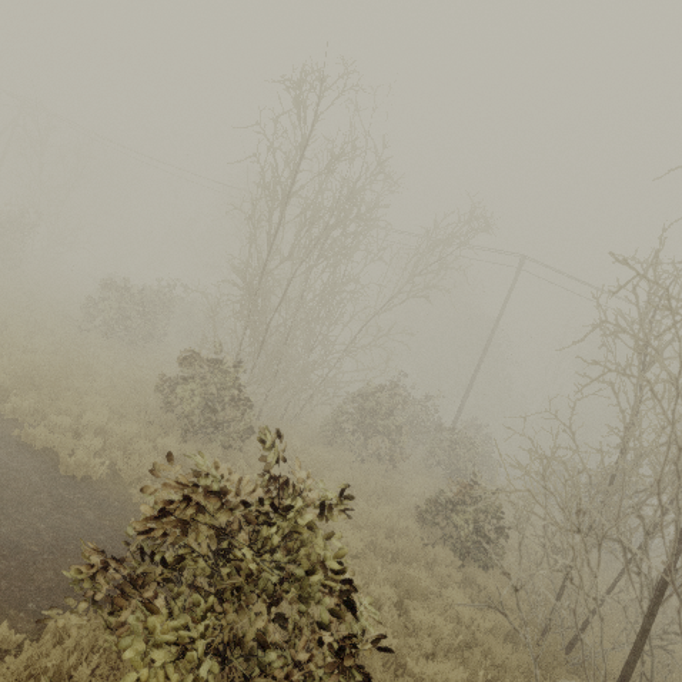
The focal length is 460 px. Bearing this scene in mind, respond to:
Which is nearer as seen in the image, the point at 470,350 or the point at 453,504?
the point at 453,504

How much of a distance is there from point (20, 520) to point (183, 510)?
480cm

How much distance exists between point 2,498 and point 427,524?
9.40 meters

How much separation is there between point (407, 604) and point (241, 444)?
5.79 meters

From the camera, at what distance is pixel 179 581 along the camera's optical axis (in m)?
4.32

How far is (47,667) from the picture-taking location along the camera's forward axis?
4.04 meters

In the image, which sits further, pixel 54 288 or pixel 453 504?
pixel 54 288

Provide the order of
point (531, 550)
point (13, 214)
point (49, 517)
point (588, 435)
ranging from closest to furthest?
1. point (49, 517)
2. point (531, 550)
3. point (13, 214)
4. point (588, 435)

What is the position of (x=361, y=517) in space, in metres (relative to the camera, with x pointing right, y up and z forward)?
(0.48, -4.07, 10.48)

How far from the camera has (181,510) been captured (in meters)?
3.11

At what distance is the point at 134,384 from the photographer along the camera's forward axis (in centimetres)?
1375

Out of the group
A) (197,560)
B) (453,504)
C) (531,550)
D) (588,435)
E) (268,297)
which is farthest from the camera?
(588,435)

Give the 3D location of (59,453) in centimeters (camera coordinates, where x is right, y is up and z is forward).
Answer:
(-529, -212, 852)

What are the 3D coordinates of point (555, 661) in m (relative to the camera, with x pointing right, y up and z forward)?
(3.51, -5.24, 7.43)

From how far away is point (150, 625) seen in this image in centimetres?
291

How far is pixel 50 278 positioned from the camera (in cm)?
3132

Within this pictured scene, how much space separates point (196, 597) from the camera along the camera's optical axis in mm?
2908
